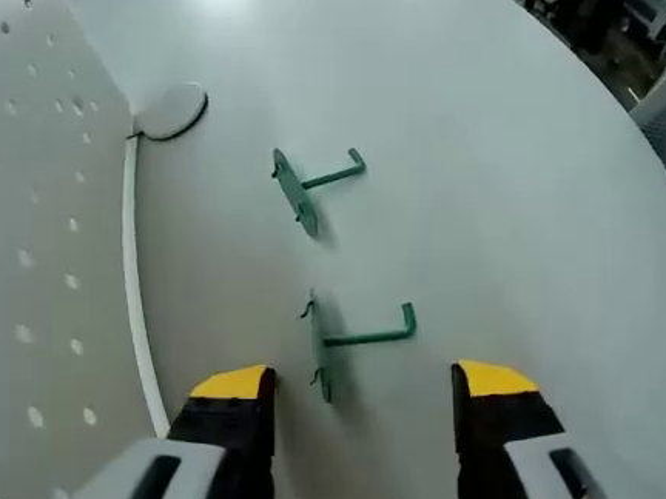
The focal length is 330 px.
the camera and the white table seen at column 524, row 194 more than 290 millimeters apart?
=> no
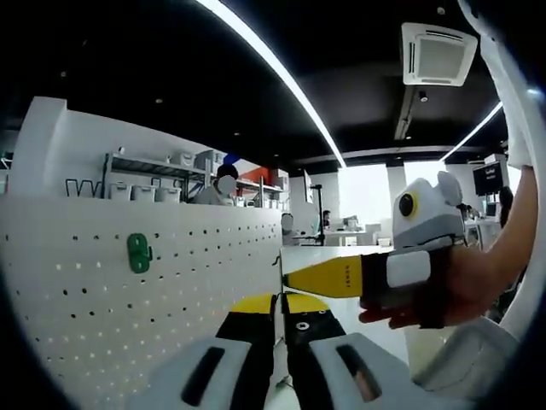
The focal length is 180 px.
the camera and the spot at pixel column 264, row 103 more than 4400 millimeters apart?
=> no
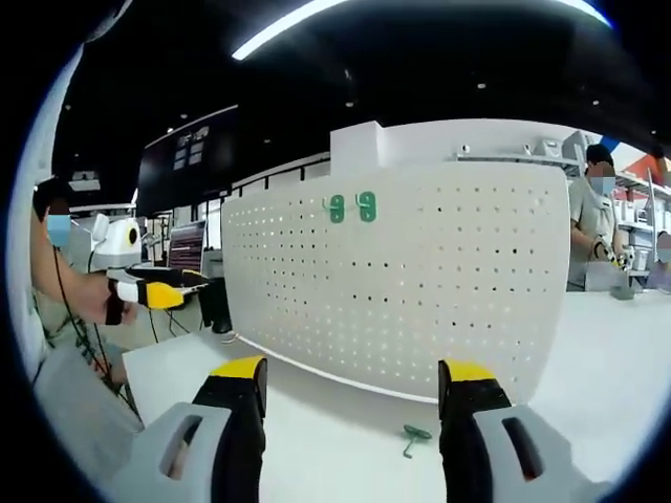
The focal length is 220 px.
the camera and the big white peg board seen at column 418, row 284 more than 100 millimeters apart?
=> yes
